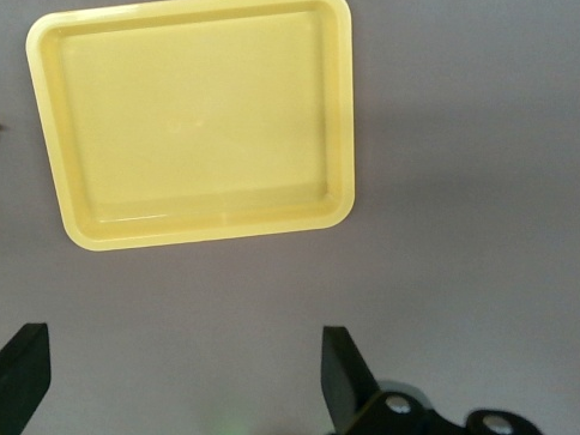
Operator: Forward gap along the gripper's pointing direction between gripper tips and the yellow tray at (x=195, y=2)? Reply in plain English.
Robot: About 329 mm.
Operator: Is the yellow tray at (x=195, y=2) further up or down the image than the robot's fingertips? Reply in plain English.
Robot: In the image, the yellow tray at (x=195, y=2) appears further up.
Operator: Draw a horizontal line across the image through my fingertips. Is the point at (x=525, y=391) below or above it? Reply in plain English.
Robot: In the image, the point at (x=525, y=391) is below the fingertips.
